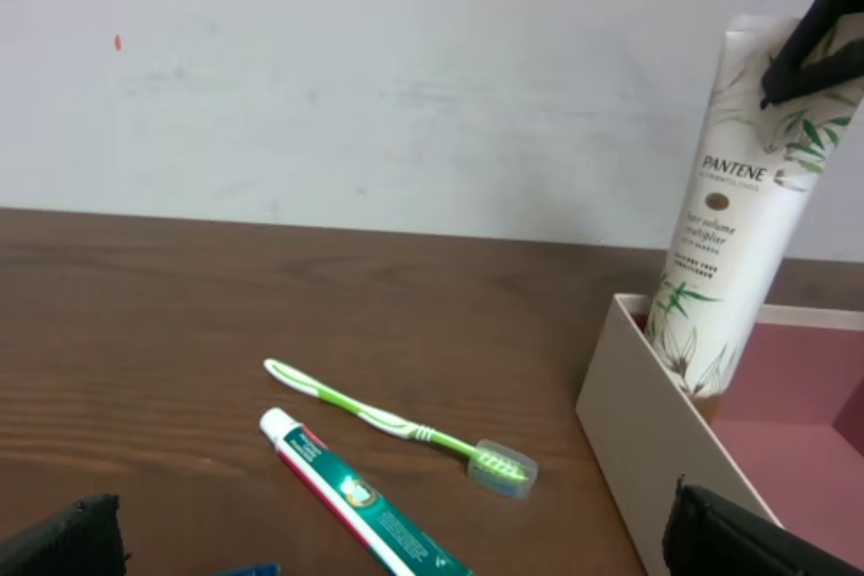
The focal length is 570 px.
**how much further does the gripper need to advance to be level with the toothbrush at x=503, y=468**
7.0 inches

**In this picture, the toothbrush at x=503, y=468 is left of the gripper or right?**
Right

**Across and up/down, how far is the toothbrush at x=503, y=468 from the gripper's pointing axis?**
Right by 2.7 inches, down by 5.6 inches

